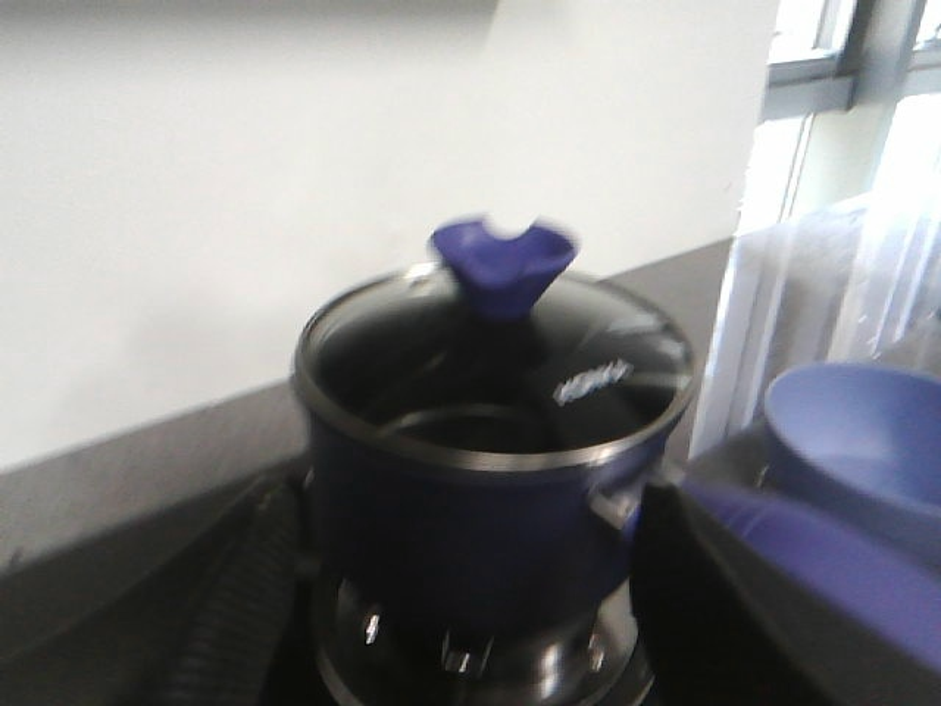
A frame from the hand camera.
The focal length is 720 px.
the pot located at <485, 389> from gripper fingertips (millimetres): 150
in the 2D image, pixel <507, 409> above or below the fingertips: above
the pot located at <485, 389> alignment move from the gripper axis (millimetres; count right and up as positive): 8, -44
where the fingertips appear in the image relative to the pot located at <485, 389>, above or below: below
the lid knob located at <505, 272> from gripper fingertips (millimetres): 185
